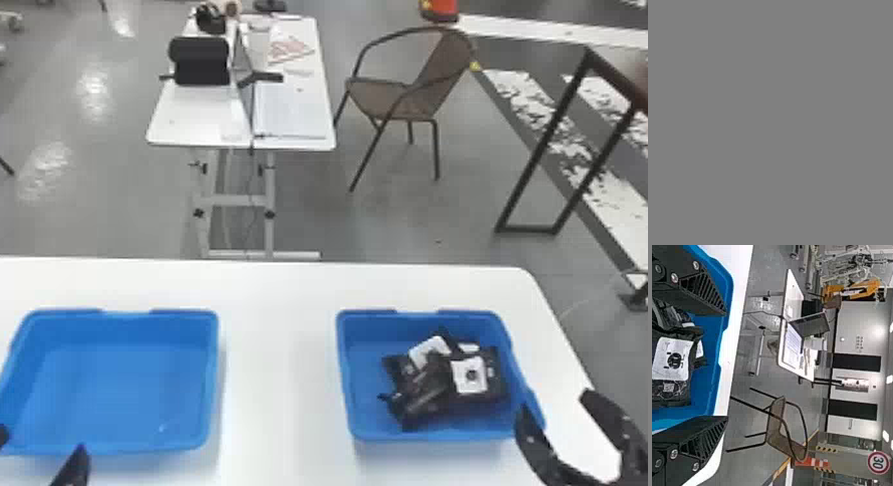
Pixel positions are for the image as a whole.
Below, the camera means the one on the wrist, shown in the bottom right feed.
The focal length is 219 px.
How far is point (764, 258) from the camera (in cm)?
258.0
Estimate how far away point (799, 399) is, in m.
5.130
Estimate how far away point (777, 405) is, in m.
2.075
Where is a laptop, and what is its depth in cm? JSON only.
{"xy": [810, 325], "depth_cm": 143.4}
